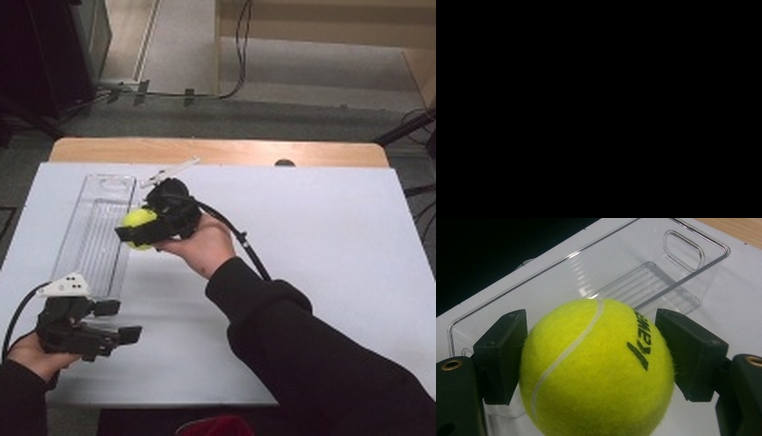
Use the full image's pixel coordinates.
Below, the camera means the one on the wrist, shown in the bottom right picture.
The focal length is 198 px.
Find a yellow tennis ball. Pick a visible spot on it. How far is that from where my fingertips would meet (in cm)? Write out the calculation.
Where the fingertips would meet: at (592, 338), depth ~ 11.2 cm
Yellow tennis ball: at (598, 368), depth ~ 6.5 cm
Forward = object depth - fingertip depth = 6.5 - 11.2 = -4.7 cm
Right of the fingertips ~ -0.2 cm
Down from the fingertips ~ 0.7 cm
Straight-line distance = sqrt(forward**2 + right**2 + down**2) = sqrt((-4.7)**2 + (-0.2)**2 + 0.7**2) = 4.8 cm
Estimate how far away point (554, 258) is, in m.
0.33
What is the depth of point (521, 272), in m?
0.33
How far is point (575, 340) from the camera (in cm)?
6.9
